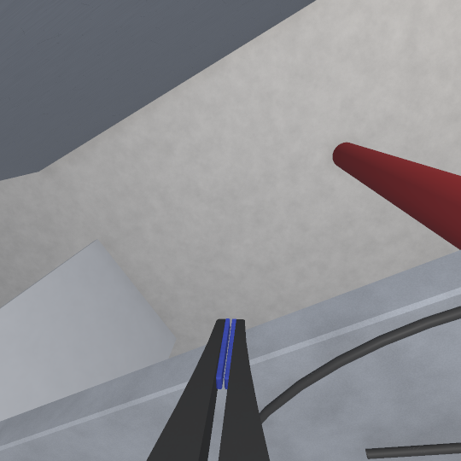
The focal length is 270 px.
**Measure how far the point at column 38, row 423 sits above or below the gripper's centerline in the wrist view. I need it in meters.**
0.111 m down

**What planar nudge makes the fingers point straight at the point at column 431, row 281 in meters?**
0.106 m right; 0.018 m up

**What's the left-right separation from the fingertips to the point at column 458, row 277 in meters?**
0.116 m right

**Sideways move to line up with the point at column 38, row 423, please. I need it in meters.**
0.148 m left

